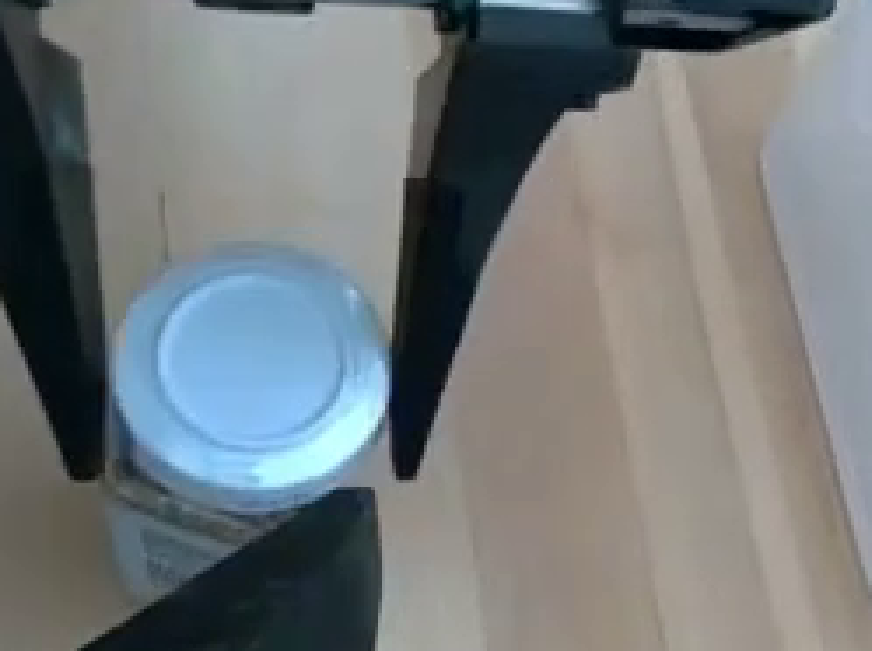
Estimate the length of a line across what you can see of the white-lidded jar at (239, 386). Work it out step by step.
Real size ≈ 5.1 cm
Edges: (107, 471), (366, 305)
Apparent size = sqrt((366 - 107)^2 + (471 - 305)^2) = 308 px
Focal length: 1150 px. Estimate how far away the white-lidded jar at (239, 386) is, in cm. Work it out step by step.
Depth = focal length * real size / apparent size = 1150 * 5.1 / 308 = 19.0 cm
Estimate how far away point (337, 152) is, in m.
0.33
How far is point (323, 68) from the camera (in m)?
0.34
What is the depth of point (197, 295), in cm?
18.5
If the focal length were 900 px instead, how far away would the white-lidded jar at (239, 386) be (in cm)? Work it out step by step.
Depth = focal length * real size / apparent size = 900 * 5.1 / 308 = 14.9 cm
